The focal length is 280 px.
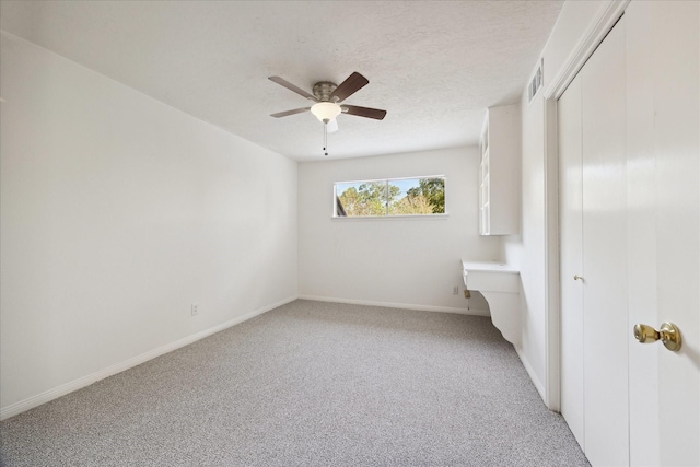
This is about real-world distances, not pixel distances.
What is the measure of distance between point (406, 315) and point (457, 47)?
314cm

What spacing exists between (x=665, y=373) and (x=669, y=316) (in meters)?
0.16

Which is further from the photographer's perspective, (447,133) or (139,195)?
(447,133)

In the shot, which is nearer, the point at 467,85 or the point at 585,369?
the point at 585,369

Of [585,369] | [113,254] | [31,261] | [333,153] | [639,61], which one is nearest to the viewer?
[639,61]

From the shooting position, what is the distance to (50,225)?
1.95 m

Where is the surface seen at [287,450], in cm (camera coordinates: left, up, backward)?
(33, -114, -149)

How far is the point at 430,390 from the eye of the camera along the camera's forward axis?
206 cm

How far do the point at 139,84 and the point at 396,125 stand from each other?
8.05ft

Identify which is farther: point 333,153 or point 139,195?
point 333,153

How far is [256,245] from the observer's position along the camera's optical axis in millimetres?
3992

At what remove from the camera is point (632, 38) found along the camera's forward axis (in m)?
0.99

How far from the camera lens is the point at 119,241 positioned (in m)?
2.37

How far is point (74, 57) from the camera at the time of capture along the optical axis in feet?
6.60

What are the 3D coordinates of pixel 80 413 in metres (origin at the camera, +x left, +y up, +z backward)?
(1.70, -1.14, -1.79)

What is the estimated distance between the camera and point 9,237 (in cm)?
177

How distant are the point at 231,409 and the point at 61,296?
4.77ft

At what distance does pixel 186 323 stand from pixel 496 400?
2.89 meters

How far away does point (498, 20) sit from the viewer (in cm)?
167

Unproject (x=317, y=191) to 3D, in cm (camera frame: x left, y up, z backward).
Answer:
(55, 71, -484)

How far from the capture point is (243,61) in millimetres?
2055

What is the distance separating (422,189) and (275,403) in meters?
3.44

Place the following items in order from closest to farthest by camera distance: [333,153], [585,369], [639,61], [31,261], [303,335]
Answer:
[639,61], [585,369], [31,261], [303,335], [333,153]
